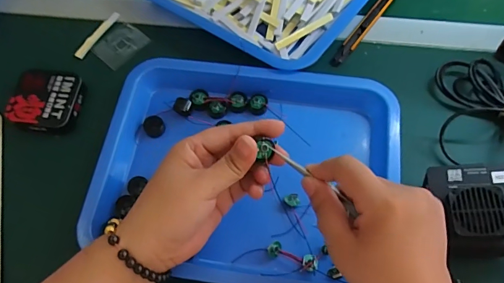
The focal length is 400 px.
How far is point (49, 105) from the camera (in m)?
0.419
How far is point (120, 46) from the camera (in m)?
0.470
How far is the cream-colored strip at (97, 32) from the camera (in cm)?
47.8
